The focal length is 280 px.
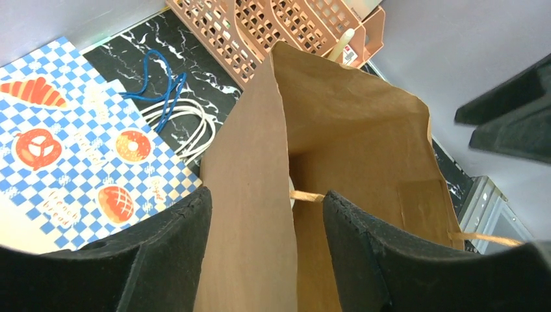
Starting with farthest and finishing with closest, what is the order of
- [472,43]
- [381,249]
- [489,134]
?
1. [472,43]
2. [489,134]
3. [381,249]

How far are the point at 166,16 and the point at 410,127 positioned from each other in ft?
1.464

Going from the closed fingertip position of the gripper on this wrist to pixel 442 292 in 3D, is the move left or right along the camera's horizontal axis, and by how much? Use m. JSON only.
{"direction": "right", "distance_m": 0.033}

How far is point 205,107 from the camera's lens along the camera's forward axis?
471 mm

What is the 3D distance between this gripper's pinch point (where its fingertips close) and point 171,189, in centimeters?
27.8

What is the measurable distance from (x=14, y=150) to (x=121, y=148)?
0.118m

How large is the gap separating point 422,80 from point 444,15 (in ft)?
0.487

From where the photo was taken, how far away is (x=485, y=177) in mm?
704

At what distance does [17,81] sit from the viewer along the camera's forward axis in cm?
35.6

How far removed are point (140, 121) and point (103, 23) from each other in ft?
0.547

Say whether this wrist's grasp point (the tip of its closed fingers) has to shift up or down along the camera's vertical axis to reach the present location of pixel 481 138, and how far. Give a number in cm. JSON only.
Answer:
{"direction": "up", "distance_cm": 3.0}

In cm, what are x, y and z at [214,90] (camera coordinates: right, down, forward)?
(-9.7, -11.8, 48.5)

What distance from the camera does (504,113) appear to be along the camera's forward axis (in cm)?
20.5

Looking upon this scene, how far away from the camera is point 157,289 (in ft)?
0.247

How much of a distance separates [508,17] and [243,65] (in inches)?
18.00

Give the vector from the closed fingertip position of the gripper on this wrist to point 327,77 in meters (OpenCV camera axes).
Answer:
(0.044, -0.077, 0.055)

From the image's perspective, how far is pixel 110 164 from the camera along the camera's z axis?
1.218 ft

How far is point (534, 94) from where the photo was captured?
19.5cm

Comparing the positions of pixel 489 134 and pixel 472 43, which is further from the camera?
pixel 472 43

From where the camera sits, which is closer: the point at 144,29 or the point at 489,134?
the point at 489,134

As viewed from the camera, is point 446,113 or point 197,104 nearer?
point 197,104

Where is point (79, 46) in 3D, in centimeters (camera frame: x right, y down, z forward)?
(-28.1, -16.5, 40.8)

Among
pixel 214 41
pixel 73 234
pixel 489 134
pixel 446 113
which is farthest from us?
pixel 446 113

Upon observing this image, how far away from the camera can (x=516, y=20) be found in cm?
46.8

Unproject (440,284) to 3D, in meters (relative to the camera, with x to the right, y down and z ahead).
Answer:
(0.030, 0.022, 0.049)

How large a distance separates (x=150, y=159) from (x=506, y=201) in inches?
33.43

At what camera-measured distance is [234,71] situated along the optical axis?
492 millimetres
